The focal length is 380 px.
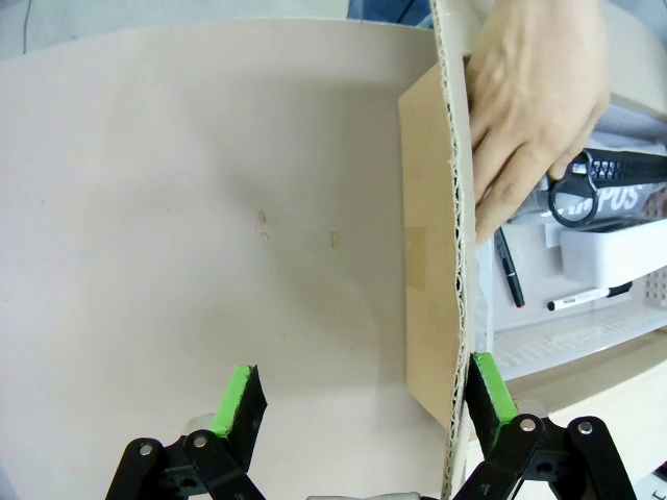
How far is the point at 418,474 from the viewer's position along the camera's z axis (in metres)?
0.333

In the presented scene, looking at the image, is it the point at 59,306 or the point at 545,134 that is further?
the point at 59,306

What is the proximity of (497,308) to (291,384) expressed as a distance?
0.196 m

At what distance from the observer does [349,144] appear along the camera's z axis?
0.288 meters

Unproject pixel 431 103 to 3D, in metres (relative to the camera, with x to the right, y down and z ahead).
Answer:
(0.061, -0.112, 0.233)

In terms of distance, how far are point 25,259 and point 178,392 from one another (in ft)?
0.575

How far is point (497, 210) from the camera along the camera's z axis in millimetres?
207

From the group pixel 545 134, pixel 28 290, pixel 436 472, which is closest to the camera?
pixel 545 134

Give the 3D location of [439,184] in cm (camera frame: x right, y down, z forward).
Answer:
(6.3, -5.4, 23.4)

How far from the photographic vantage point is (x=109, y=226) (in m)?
0.254

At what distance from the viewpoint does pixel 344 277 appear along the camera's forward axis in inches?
11.70

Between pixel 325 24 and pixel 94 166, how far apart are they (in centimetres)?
22.3

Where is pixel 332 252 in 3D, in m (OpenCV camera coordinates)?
(-0.006, -0.013, 0.293)

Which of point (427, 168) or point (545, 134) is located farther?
point (427, 168)

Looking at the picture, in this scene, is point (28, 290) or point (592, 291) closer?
point (28, 290)

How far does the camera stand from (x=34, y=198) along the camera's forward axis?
0.236 meters

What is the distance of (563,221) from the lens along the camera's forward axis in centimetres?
28.7

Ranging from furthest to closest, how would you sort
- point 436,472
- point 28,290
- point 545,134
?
1. point 436,472
2. point 28,290
3. point 545,134

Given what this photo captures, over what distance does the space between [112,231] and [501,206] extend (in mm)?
276

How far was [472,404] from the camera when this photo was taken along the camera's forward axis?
123 millimetres

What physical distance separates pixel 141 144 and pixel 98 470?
0.293m

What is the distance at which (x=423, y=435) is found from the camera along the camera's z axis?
32.9 centimetres

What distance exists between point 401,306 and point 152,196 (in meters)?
0.219
